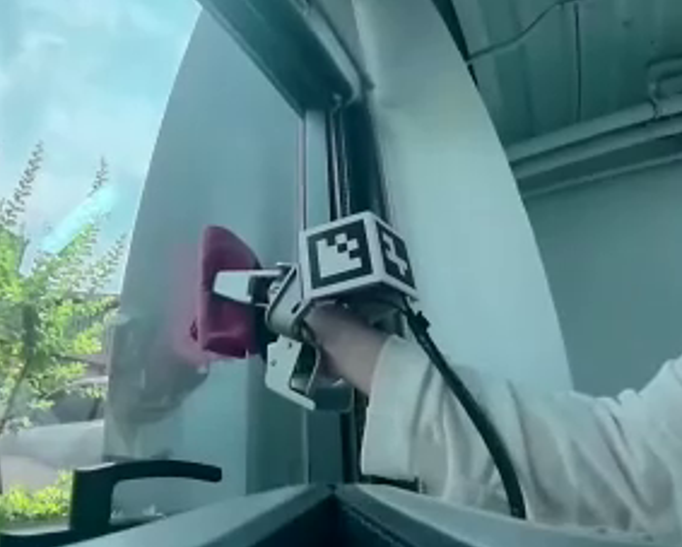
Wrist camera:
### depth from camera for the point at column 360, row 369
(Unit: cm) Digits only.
28

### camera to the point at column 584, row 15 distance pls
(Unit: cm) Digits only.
143

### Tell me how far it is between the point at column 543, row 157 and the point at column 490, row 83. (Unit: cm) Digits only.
57

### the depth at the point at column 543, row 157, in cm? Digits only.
190

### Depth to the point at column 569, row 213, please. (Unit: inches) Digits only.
79

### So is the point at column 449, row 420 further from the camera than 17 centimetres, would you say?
yes

